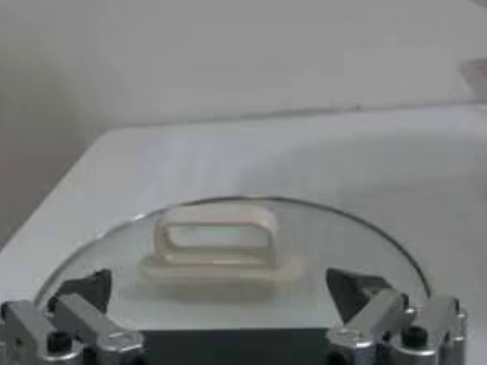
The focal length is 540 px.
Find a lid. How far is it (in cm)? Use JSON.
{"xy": [217, 263], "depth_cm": 37.3}
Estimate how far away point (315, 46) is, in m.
0.686
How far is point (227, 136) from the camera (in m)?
0.686
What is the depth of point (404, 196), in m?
0.488
